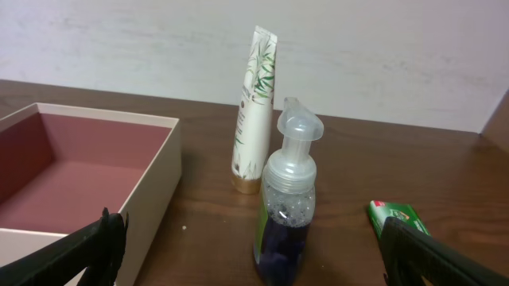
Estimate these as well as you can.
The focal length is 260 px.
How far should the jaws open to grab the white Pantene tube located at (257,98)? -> 0.038 m
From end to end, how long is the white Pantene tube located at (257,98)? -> 0.208 m
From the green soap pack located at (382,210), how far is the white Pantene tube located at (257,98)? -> 0.208 m
